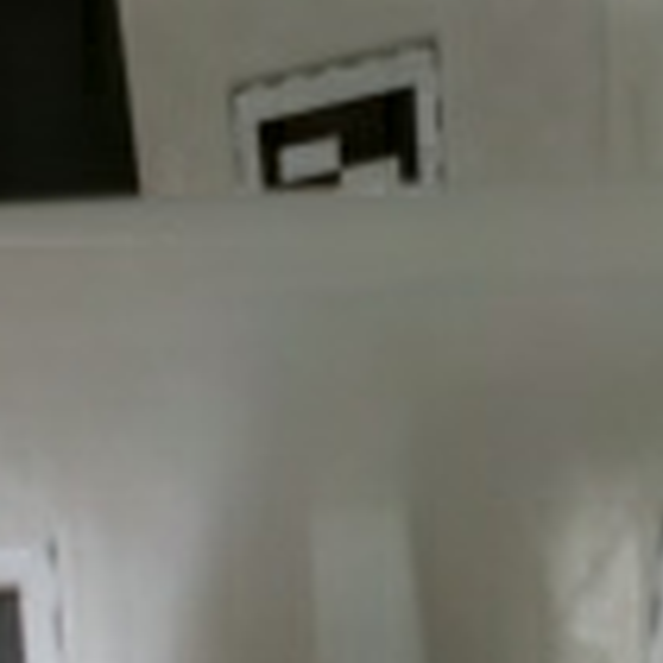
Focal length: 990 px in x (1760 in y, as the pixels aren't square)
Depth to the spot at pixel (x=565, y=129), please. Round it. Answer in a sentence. I'd estimate 13 cm.
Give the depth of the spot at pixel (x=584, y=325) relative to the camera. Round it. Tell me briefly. Depth: 7 cm.
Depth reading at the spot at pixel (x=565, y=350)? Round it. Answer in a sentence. It's 7 cm away.
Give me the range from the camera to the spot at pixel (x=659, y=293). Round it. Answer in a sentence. I'd say 7 cm.
